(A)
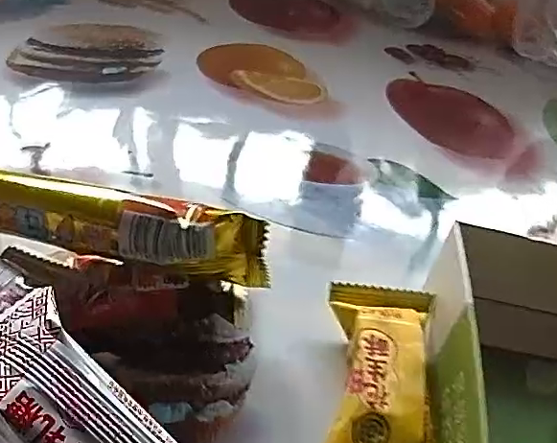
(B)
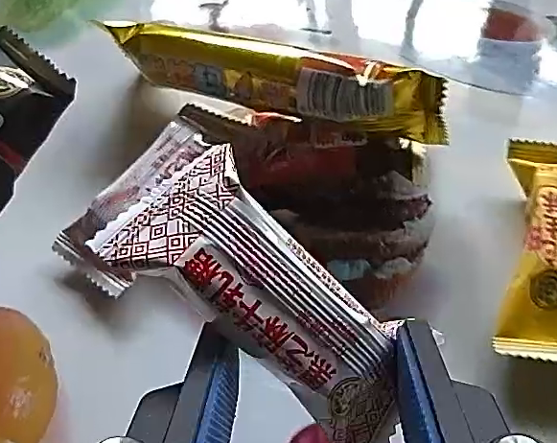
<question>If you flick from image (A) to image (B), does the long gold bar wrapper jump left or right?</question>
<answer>right</answer>
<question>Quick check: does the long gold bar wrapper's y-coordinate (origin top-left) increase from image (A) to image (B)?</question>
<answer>no</answer>
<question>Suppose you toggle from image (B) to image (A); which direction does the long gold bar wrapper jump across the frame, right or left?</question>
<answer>left</answer>
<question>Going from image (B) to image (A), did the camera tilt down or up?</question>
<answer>up</answer>
